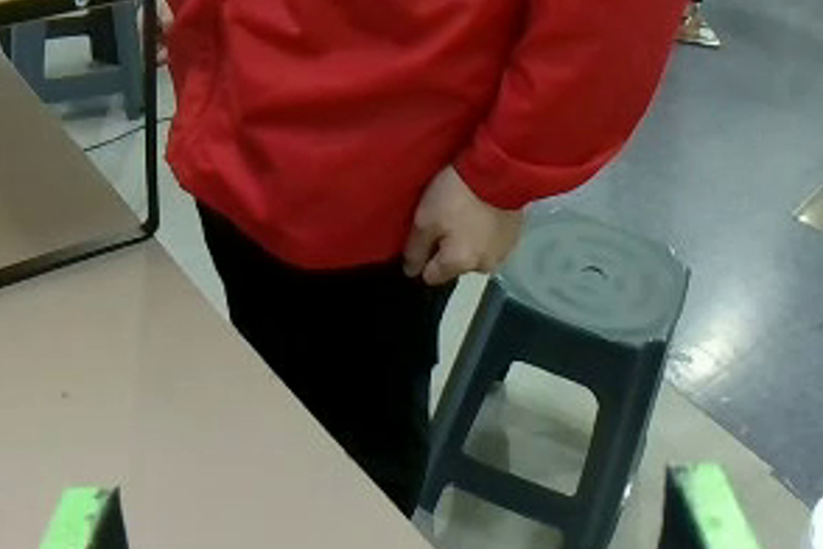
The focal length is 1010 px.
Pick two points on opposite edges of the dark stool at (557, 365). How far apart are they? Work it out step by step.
Physical size ≈ 43.4 cm
Opposite edges: (513, 514), (600, 221)
Apparent size = √((600 − 513)² + (514 − 221)²) = 306 px
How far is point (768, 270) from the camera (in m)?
2.081
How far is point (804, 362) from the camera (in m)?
1.840
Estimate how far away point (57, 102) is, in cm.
229.7
